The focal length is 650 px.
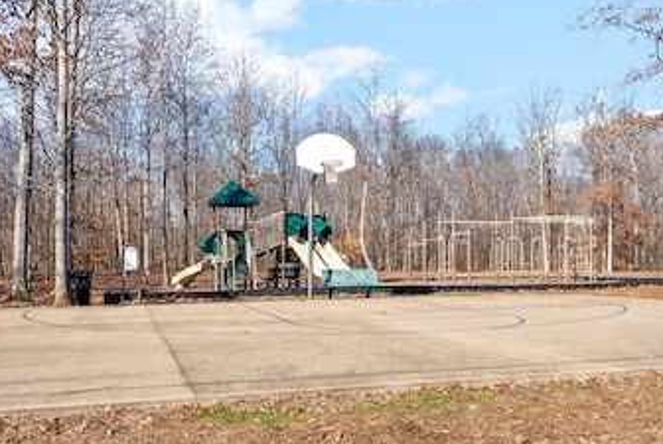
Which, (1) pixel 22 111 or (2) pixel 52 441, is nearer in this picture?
(2) pixel 52 441

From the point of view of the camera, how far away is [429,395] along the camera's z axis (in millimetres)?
5005

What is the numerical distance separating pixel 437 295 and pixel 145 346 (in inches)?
419

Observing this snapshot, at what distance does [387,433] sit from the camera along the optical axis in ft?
13.5

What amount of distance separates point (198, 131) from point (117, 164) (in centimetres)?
711

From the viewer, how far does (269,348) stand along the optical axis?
7.28 meters

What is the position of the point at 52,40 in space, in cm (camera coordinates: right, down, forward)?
(-612, -396, 1478)

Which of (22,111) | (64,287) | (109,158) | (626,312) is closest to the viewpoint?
(626,312)

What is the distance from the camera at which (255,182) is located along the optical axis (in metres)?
34.7

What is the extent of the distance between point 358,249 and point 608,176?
622 inches

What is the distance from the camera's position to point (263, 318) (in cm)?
1073

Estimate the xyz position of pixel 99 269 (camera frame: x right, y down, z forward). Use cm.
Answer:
(-1410, 297, 4014)

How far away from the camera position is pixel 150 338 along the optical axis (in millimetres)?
8382

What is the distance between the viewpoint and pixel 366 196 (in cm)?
4087

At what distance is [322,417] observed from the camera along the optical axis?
4.49 meters

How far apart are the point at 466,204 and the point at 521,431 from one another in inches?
1913

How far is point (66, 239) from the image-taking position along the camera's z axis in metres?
14.5

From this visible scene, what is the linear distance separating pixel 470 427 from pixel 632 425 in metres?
1.10

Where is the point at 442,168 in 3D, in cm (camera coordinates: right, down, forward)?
(906, -422, 5247)

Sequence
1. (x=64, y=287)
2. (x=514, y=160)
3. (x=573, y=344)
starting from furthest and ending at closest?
1. (x=514, y=160)
2. (x=64, y=287)
3. (x=573, y=344)

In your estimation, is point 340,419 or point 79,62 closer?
point 340,419

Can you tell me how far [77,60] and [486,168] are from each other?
40469mm

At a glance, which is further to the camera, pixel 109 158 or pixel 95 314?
pixel 109 158
